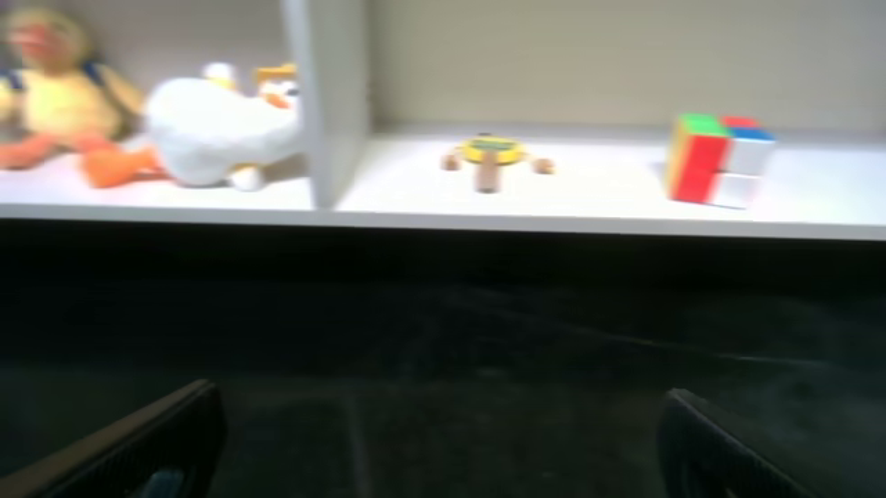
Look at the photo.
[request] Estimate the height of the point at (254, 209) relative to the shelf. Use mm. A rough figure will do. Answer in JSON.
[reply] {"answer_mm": 0}
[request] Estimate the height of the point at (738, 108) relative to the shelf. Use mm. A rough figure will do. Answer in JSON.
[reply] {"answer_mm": 21}
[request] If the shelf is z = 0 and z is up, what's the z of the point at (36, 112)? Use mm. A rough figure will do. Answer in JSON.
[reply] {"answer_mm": 33}
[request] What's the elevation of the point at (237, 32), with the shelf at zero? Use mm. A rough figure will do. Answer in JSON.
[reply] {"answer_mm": 84}
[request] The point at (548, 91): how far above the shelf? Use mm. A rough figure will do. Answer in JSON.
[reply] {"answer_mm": 33}
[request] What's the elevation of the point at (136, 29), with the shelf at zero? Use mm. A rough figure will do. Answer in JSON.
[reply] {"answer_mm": 86}
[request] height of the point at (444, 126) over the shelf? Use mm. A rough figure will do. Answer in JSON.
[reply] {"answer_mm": 0}
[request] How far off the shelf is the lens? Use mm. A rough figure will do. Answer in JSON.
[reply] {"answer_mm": 151}
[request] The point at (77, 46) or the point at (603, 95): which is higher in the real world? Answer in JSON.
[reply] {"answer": "point at (77, 46)"}
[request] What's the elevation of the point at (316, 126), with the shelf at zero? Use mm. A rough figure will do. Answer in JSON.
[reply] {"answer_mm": 58}
